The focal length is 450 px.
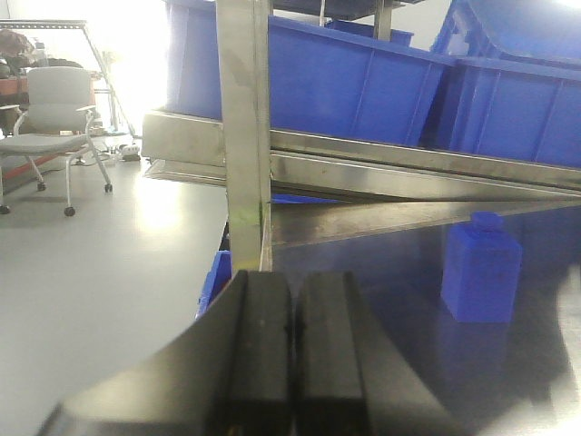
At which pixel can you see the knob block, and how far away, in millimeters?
(481, 267), 358 millimeters

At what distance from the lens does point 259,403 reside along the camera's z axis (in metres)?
0.07

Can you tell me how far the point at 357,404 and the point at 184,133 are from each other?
25.00 inches

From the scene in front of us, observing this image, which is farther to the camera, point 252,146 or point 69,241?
point 69,241

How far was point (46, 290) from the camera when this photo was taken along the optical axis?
186.1 centimetres

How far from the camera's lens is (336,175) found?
654 mm

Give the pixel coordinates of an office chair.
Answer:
(54,119)

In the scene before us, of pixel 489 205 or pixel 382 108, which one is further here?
pixel 382 108

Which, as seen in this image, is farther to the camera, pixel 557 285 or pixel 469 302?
pixel 557 285

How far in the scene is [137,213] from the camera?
2.71m

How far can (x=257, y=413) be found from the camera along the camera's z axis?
0.229ft

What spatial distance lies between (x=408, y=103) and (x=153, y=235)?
6.263ft

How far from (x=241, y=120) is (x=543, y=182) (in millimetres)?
482

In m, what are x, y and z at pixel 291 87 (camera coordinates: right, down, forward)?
(0.019, -0.176, 0.718)

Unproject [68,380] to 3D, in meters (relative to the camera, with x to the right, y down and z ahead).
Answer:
(-0.636, 0.549, 1.359)

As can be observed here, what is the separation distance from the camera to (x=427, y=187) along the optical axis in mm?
670

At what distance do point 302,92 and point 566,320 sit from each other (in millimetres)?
485

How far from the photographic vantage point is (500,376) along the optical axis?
0.31 m

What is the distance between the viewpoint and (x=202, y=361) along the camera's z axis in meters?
0.07
